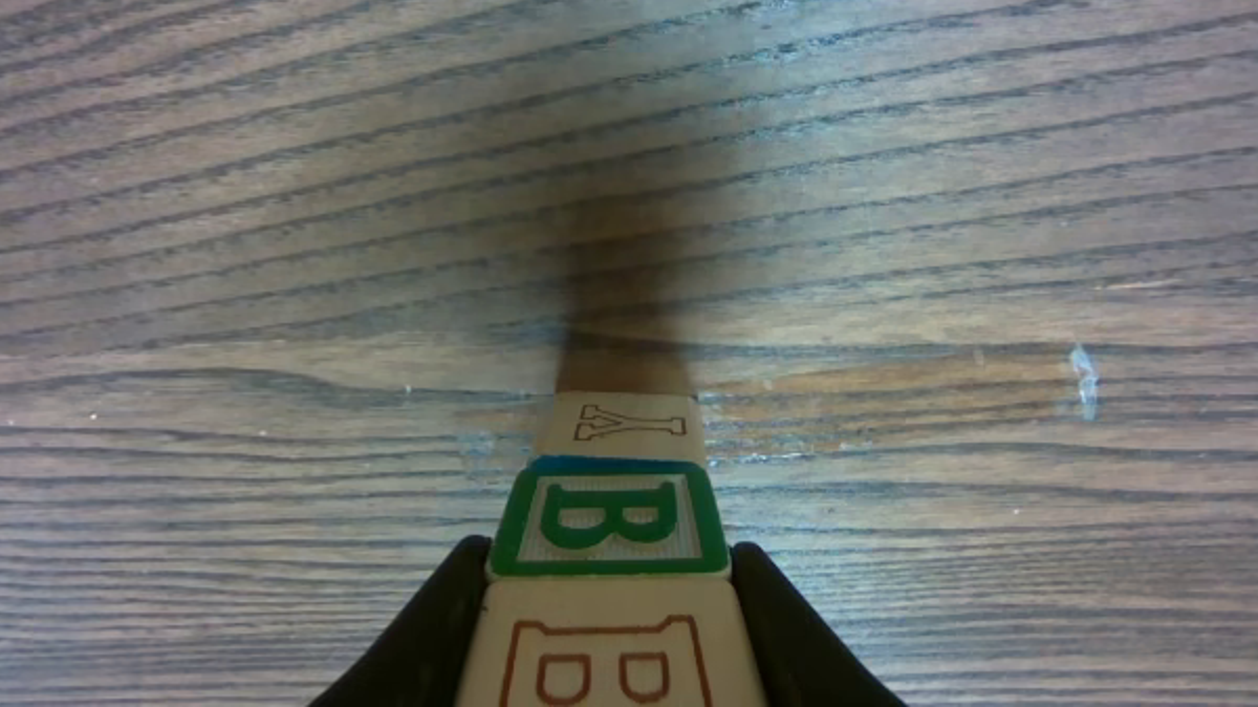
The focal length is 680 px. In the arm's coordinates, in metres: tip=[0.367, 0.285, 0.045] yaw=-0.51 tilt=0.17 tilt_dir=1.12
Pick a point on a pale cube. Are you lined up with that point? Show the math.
Pale cube: pixel (619, 661)
Where the gripper would land: (634, 432)
Offset right in the picture ≈ -0.001 m
Offset up in the picture ≈ 0.006 m (measured in the arm's xy plane; from this camera angle, the point appears below the landing spot)
Picture right, in the arm's axes = (cos(yaw), sin(yaw)) = (cos(-0.51), sin(-0.51)) = (0.873, -0.488)
Picture up, in the arm's axes = (-sin(yaw), cos(yaw)) = (0.488, 0.873)
Move = offset right × picture right + offset up × picture up = -0.001 × (0.873, -0.488) + 0.006 × (0.488, 0.873) = (0.002, 0.006) m
Goal = tip + move = (0.367, 0.285) + (0.002, 0.006) = (0.369, 0.291) m
Length of the move = √(0.002² + 0.006²) = 0.006 m
Lined up (within 0.02 m)? 0.006 < 0.02, so yes
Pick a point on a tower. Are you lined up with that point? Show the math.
Tower: pixel (604, 523)
Where the gripper would land: (634, 432)
Offset right in the picture ≈ -0.004 m
Offset up in the picture ≈ 0.009 m (measured in the arm's xy plane; from this camera angle, the point appears below the landing spot)
Picture right, in the arm's axes = (cos(yaw), sin(yaw)) = (cos(-0.51), sin(-0.51)) = (0.873, -0.488)
Picture up, in the arm's axes = (-sin(yaw), cos(yaw)) = (0.488, 0.873)
Move = offset right × picture right + offset up × picture up = -0.004 × (0.873, -0.488) + 0.009 × (0.488, 0.873) = (0.001, 0.010) m
Goal = tip + move = (0.367, 0.285) + (0.001, 0.010) = (0.368, 0.295) m
Length of the move = √(0.001² + 0.010²) = 0.010 m
Lined up (within 0.02 m)? 0.010 < 0.02, so yes
